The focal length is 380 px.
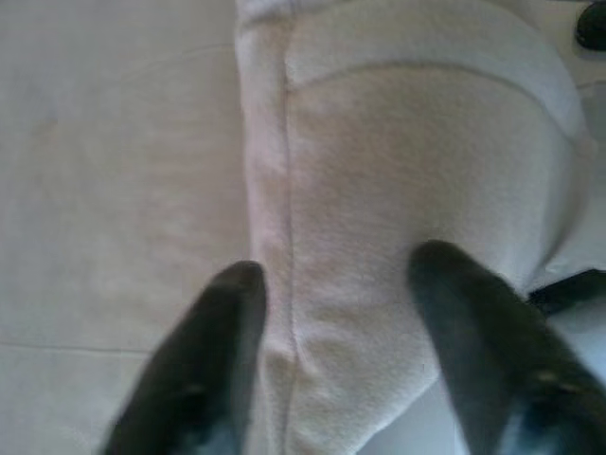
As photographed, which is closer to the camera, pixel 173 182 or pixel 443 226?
pixel 443 226

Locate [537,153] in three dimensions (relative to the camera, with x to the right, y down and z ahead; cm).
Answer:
(7.5, -2.4, 11.9)

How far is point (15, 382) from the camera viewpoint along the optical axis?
1.445ft

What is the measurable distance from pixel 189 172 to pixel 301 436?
0.776ft

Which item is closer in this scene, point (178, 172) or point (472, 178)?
point (472, 178)

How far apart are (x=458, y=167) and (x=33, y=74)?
0.534 metres

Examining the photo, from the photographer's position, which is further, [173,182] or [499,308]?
[173,182]

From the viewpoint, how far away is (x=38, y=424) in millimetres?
407

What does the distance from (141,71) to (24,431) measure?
414 mm

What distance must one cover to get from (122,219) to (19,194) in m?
0.218

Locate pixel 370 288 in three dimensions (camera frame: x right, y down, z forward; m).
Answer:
(0.019, 0.016, 0.104)

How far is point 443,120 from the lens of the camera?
0.102 m

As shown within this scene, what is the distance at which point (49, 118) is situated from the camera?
42.7cm

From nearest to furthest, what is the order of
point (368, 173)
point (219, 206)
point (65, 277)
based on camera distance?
point (368, 173)
point (219, 206)
point (65, 277)

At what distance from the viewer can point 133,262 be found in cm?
32.9

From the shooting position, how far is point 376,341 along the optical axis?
0.106 m

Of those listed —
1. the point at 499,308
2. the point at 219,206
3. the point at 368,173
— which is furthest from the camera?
the point at 219,206

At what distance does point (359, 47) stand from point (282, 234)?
5.6 centimetres

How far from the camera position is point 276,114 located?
0.112 metres

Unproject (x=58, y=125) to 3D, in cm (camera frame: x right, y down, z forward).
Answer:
(-26.9, -11.5, 41.5)

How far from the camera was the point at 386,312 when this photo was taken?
10.4 cm

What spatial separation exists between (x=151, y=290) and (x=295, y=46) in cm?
26.3

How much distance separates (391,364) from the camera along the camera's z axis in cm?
10.6
